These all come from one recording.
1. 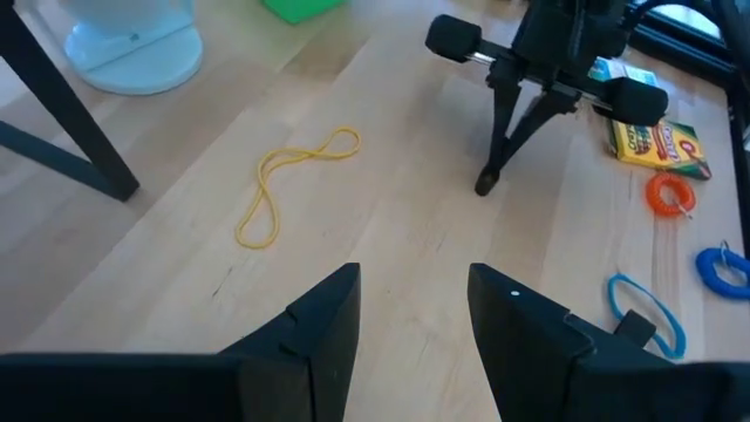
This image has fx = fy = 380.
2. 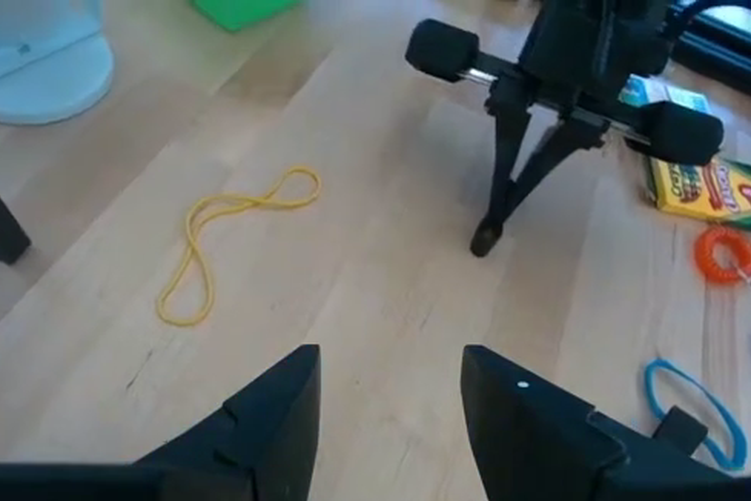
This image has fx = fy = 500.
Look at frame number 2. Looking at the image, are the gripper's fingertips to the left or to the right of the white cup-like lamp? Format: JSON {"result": "right"}
